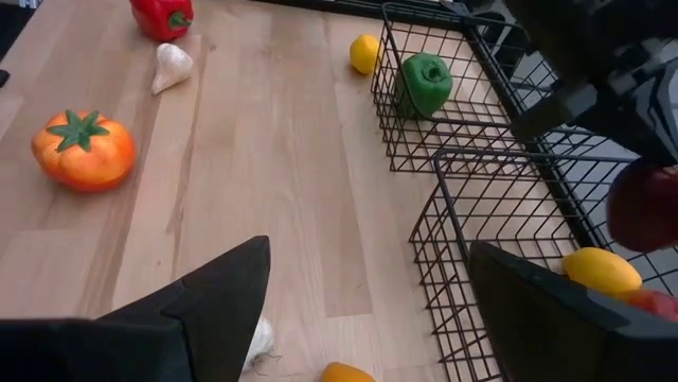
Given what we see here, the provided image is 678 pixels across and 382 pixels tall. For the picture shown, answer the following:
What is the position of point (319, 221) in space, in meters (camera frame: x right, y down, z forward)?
(-0.024, 0.031, 0.384)

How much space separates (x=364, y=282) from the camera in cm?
35.5

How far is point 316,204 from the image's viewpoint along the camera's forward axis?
1.300 feet

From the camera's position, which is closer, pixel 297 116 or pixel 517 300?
pixel 517 300

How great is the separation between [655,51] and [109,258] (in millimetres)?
500

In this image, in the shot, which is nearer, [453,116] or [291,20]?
[453,116]

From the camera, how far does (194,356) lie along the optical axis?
2.41 inches

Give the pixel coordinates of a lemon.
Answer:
(603, 270)

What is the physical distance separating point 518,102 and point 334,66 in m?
0.316

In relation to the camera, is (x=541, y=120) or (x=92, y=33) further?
(x=92, y=33)

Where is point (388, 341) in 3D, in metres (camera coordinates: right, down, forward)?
(0.045, 0.140, 0.326)

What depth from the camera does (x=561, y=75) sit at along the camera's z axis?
0.285m

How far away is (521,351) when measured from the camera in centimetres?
8.1

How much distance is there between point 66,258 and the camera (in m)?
0.306

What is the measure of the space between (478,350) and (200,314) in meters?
0.347

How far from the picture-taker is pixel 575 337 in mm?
65

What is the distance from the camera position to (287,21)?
600 mm

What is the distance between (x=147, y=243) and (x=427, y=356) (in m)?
0.290
